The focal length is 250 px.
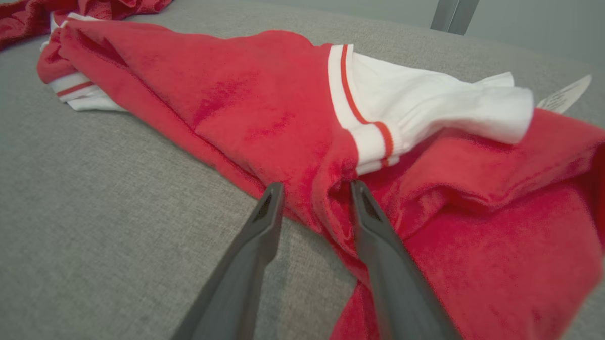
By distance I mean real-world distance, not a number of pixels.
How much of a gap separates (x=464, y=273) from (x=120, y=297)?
0.481ft

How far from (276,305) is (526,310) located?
3.77 inches

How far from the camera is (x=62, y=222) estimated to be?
13.2 centimetres

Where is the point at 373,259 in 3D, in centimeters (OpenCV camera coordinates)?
(2.2, 2.8, 7.7)

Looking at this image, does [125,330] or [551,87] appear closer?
[125,330]

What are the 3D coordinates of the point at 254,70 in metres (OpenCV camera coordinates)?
(-0.030, -0.062, 0.154)

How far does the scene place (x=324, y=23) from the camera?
24.7cm

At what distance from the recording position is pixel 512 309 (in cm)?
8.9

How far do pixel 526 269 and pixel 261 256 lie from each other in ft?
0.34

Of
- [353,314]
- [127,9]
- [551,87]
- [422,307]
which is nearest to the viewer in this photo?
[422,307]

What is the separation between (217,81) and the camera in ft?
0.49

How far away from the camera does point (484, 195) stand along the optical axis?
102 millimetres

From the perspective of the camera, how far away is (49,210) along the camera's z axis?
138 millimetres

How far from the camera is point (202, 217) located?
126mm

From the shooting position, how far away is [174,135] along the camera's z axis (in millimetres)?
154

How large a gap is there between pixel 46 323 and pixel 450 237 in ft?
0.60

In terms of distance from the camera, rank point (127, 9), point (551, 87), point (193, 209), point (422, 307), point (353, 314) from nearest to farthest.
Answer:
point (422, 307) → point (353, 314) → point (193, 209) → point (551, 87) → point (127, 9)

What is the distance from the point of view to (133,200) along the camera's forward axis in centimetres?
13.6

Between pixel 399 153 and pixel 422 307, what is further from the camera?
pixel 399 153

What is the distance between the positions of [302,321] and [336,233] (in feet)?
0.12

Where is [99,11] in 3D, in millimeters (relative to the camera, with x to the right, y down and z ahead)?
(-214, -168, 254)

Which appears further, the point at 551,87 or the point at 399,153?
the point at 551,87

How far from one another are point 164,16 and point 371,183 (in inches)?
12.58
